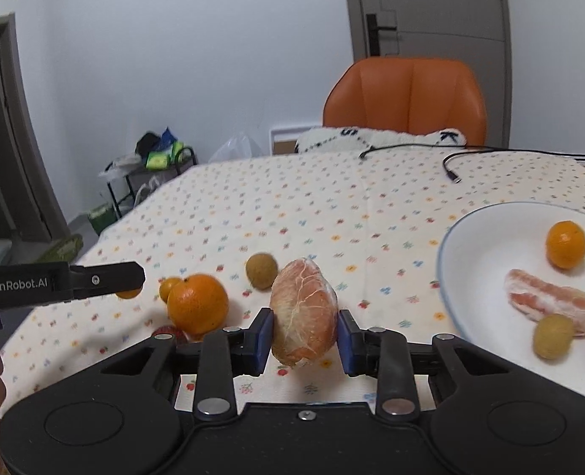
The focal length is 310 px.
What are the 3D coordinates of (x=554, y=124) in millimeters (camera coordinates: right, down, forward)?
(1098, -489, 929)

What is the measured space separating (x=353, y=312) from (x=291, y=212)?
0.534 ft

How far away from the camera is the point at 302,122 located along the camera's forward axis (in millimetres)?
1653

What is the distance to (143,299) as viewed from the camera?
24.6cm

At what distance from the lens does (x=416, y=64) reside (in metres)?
0.78

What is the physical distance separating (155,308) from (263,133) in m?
1.62

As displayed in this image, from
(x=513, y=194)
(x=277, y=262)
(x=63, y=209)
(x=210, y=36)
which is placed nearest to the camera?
(x=277, y=262)

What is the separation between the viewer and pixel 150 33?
1468 mm

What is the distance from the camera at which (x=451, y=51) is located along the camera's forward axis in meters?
1.26

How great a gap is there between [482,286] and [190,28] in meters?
1.89

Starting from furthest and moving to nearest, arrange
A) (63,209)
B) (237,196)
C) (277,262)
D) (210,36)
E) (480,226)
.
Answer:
1. (63,209)
2. (210,36)
3. (237,196)
4. (277,262)
5. (480,226)

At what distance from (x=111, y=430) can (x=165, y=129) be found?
1973mm

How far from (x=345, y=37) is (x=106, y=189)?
1.79m

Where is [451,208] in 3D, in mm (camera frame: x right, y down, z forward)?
(163, -30, 295)

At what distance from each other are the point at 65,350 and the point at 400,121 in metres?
0.92

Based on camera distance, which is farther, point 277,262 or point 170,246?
point 170,246

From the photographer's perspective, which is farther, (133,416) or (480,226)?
(480,226)

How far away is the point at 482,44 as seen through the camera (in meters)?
1.19

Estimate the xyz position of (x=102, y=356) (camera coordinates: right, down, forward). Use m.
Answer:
(-0.143, 0.088, 0.192)

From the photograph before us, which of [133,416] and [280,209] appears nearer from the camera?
[133,416]

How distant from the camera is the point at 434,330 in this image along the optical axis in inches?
6.98

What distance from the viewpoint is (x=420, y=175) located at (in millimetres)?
382

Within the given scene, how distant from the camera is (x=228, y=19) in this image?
4.557 ft
